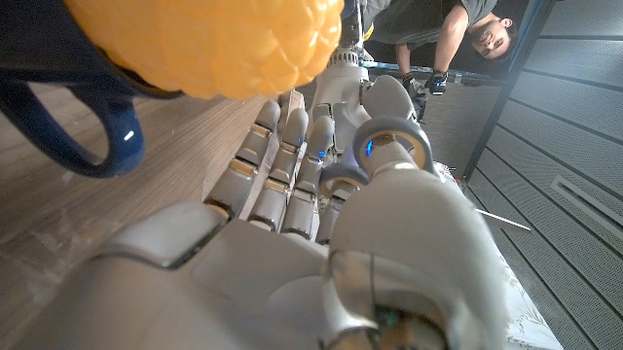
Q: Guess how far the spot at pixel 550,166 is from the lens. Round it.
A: Approx. 142 centimetres.
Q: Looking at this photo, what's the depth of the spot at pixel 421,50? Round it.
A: Approx. 174 centimetres.
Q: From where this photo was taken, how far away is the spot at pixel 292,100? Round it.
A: Approx. 65 centimetres.
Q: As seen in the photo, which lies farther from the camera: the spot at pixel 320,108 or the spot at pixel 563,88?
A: The spot at pixel 563,88.
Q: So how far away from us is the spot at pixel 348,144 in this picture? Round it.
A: Approx. 24 centimetres.
